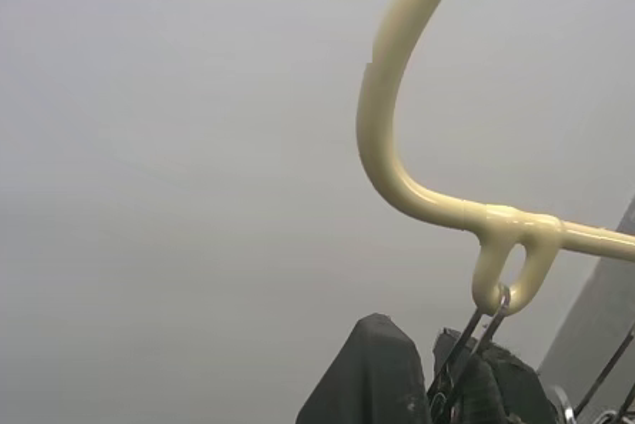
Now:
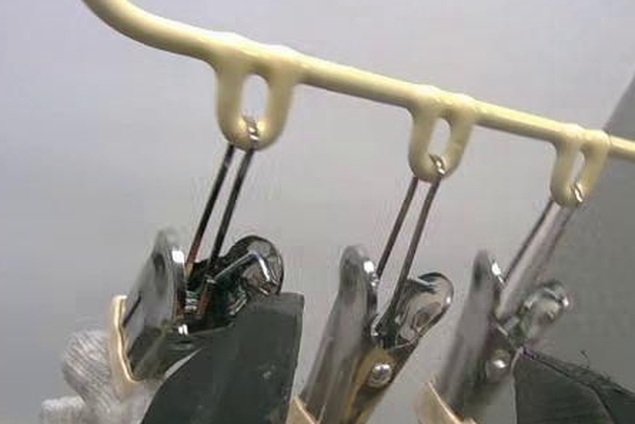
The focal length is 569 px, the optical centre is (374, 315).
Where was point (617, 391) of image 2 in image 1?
on the gripper
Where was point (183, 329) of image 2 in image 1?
out of view
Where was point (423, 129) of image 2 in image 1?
moved
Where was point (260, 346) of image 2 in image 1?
on the gripper
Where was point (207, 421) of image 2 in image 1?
on the gripper
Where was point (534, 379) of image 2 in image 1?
on the gripper
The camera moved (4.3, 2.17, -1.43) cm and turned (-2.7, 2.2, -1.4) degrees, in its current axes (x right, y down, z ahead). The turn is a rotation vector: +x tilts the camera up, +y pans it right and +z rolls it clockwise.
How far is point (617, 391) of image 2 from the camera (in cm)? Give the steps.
Same point in image 1: it moves with the camera, so can't triangulate
Depth by eye ≈ 8.4 cm
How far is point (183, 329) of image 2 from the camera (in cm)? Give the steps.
Same point in image 1: out of view, so can't triangulate
Depth by eye ≈ 16.8 cm
